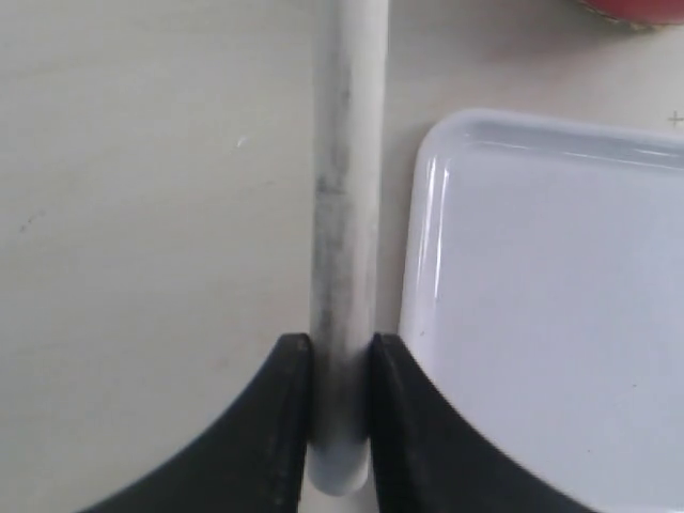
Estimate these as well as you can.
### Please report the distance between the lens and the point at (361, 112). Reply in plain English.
Depth: 10.3 centimeters.

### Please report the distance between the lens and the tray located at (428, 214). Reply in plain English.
Depth: 25.0 centimeters.

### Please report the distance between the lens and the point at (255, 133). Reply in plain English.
Depth: 25.2 centimeters.

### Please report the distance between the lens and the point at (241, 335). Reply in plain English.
Depth: 23.9 centimeters.

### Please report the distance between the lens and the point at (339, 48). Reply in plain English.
Depth: 10.2 centimeters.

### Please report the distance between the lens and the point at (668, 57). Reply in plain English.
Depth: 27.2 centimeters.

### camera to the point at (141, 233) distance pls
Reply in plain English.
Looks like 24.2 centimeters.

